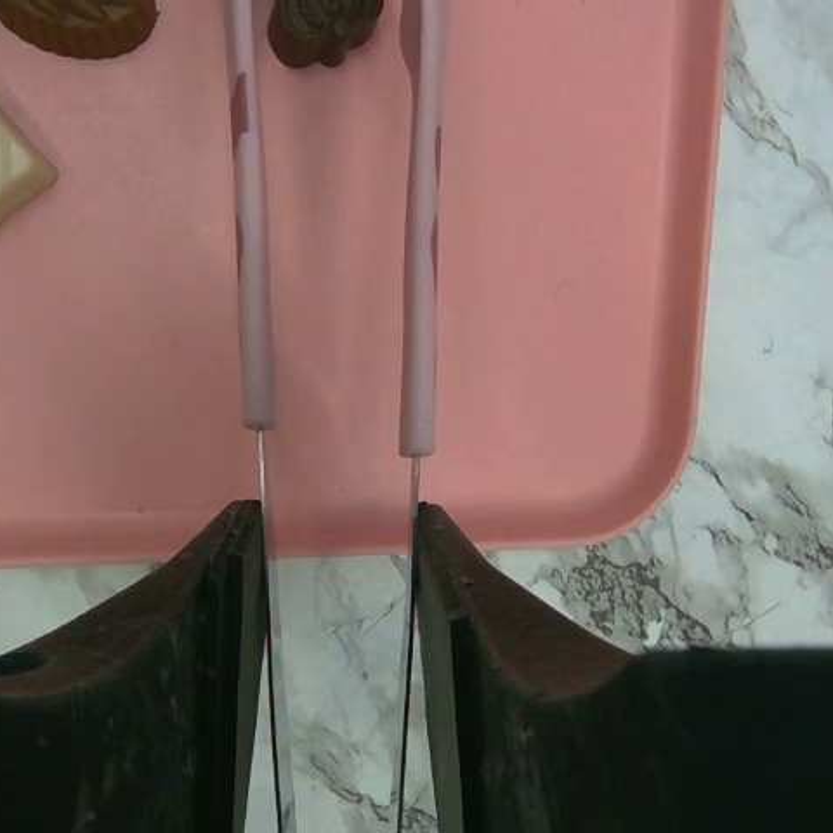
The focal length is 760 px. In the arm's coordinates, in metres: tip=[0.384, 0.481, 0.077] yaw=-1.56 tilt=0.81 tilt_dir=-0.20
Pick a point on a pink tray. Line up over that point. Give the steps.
Pink tray: pixel (18, 363)
Spot straight below the gripper: (306, 475)
Gap right in the picture: about -0.070 m
Gap up in the picture: about 0.030 m
Picture right, in the arm's axes = (cos(yaw), sin(yaw)) = (cos(-1.56), sin(-1.56)) = (0.011, -1.000)
Picture up, in the arm's axes = (-sin(yaw), cos(yaw)) = (1.000, 0.011)
Move = gap right * picture right + gap up * picture up = -0.070 * (0.011, -1.000) + 0.030 * (1.000, 0.011) = (0.029, 0.070) m
New position = tip + move = (0.384, 0.481) + (0.029, 0.070) = (0.413, 0.551) m
Length of the move = sqrt(0.029^2 + 0.070^2) = 0.076 m
Lined up before moving (within 0.02 m)? 0.076 >= 0.02, so no
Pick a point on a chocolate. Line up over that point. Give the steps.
Chocolate: pixel (304, 42)
Spot straight below the gripper: (306, 475)
Gap right in the picture: about -0.001 m
Gap up in the picture: about 0.105 m
Picture right, in the arm's axes = (cos(yaw), sin(yaw)) = (cos(-1.56), sin(-1.56)) = (0.011, -1.000)
Picture up, in the arm's axes = (-sin(yaw), cos(yaw)) = (1.000, 0.011)
Move = gap right * picture right + gap up * picture up = -0.001 * (0.011, -1.000) + 0.105 * (1.000, 0.011) = (0.105, 0.002) m
New position = tip + move = (0.384, 0.481) + (0.105, 0.002) = (0.489, 0.483) m
Length of the move = sqrt(0.105^2 + 0.002^2) = 0.105 m
Lined up before moving (within 0.02 m)? 0.105 >= 0.02, so no
